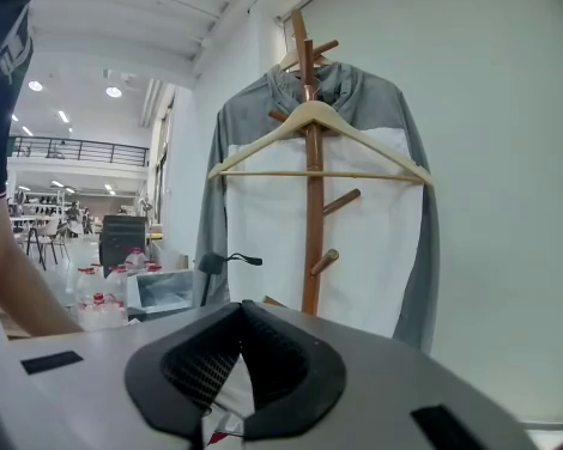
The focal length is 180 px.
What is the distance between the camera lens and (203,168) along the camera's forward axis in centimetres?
132.3

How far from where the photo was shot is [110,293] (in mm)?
852

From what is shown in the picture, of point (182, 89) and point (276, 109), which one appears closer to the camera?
point (276, 109)

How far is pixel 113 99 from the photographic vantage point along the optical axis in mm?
3139

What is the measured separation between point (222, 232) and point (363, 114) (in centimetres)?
40.4

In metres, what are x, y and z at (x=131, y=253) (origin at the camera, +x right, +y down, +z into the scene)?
(-1.525, 0.325, 1.468)

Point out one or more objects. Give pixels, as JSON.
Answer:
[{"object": "wooden hanger", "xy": [314, 114]}]

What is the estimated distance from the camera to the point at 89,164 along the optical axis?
3.77 m

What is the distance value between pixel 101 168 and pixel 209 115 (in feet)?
20.27

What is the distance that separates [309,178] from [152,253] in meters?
2.29

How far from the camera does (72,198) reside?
11.569ft

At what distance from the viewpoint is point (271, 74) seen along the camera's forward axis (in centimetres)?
36.5

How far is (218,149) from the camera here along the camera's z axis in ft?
1.30

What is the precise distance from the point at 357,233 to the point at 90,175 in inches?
295.66

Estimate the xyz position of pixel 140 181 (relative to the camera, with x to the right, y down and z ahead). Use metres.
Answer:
(-4.711, -1.456, 4.852)

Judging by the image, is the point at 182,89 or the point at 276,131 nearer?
the point at 276,131

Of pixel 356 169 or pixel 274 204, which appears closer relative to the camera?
pixel 356 169

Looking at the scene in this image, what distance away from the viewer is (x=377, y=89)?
0.34 meters
